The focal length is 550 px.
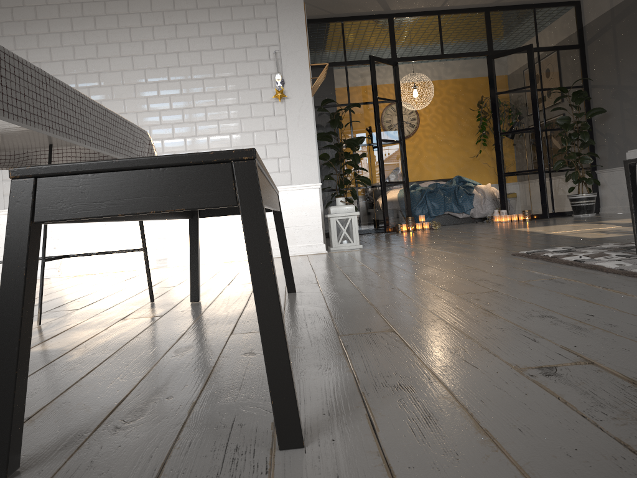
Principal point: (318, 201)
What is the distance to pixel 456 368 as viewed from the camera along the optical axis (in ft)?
3.72

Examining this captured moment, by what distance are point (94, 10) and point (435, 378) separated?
15.0 feet

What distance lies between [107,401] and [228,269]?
276 cm

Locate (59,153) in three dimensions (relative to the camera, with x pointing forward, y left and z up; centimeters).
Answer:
(250, 118, 22)

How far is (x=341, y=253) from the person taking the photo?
14.6ft

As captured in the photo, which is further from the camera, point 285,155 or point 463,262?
point 285,155

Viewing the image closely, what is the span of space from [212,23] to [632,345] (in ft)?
13.9

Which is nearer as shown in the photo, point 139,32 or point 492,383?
point 492,383

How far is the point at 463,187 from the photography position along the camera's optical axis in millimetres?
8367

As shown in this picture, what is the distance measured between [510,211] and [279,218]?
5862 millimetres

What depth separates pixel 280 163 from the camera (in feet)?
15.3

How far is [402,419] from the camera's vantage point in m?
0.89

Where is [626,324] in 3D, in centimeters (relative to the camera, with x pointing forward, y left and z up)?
(138, -77, -31)

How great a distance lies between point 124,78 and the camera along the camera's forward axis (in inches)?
182

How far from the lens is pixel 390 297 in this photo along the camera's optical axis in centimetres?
209

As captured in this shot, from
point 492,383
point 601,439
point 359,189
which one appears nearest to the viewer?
point 601,439

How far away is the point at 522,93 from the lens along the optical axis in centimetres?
735

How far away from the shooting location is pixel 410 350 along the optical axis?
1307mm

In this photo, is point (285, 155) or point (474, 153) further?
point (474, 153)

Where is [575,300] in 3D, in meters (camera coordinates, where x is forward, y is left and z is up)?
(1.73, -0.81, -0.31)

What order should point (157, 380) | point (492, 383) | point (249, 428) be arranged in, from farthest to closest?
point (157, 380)
point (492, 383)
point (249, 428)

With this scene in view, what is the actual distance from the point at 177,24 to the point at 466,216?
5013mm

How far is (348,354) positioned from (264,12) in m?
3.94
